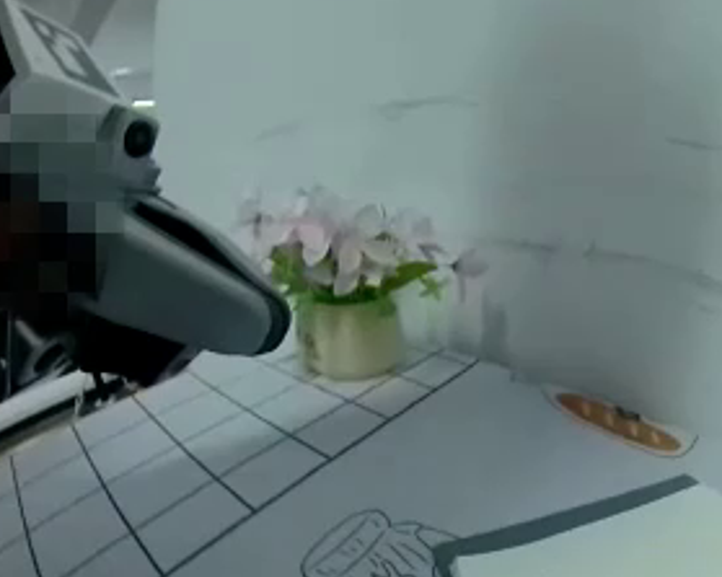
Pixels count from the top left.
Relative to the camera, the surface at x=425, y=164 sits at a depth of 19 in.
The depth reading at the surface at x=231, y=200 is 35 in.
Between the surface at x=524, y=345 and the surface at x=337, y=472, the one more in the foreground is the surface at x=337, y=472.
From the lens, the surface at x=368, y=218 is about 14 in away.
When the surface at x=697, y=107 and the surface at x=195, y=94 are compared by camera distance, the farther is the surface at x=195, y=94.
